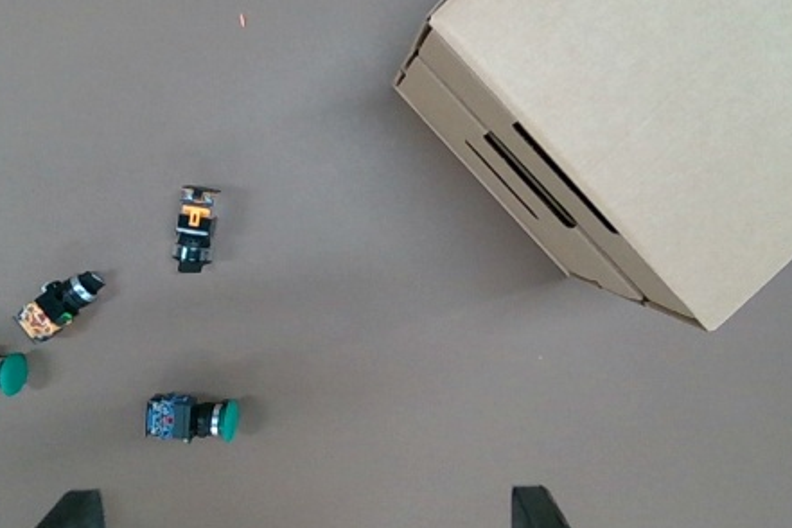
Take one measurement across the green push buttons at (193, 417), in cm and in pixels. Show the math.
Real size: about 8.2 cm
Edge pixels: (146, 417), (237, 417)
Size in pixels = 237 - 146 = 91 px
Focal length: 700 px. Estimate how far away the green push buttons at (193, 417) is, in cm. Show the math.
Depth = focal length * real size / size in pixels = 700 * 8.2 / 91 = 63.1 cm
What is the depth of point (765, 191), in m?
0.392
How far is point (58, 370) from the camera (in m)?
0.643
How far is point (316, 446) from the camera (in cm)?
65.7
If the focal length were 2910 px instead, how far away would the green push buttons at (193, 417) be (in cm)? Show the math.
Depth = focal length * real size / size in pixels = 2910 * 8.2 / 91 = 262.2 cm
